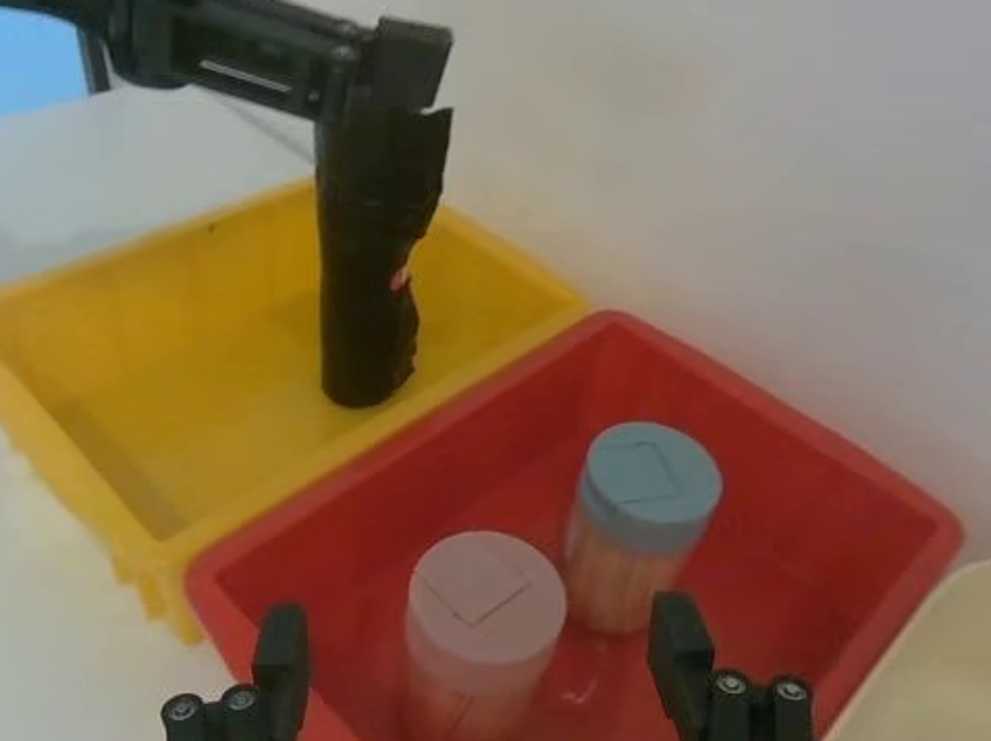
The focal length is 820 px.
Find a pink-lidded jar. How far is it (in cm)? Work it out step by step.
Position in the image: (474, 704)
Edge pixels: (406, 647), (557, 647)
Size in pixels = 557 - 406 = 151 px
Physical size: about 4.8 cm
Distance = focal length * physical size / size in pixels = 820 * 4.8 / 151 = 26.1 cm
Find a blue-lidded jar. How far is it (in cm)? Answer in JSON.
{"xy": [645, 490], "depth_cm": 29.2}
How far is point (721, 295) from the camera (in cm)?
41.5
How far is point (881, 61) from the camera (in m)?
0.314
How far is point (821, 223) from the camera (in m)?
0.361
